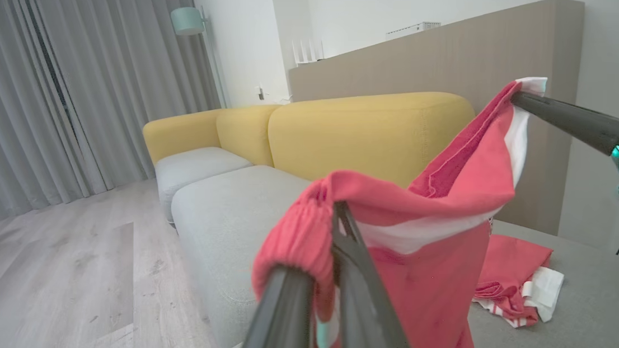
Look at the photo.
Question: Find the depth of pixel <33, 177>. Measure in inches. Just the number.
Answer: 107.0

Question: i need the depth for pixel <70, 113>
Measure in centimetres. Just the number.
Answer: 279.4

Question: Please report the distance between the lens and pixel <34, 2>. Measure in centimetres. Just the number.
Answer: 250.7

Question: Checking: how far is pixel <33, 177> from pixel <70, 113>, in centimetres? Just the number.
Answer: 73.4

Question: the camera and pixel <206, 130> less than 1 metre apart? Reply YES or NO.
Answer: NO

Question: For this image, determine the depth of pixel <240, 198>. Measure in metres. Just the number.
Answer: 1.090

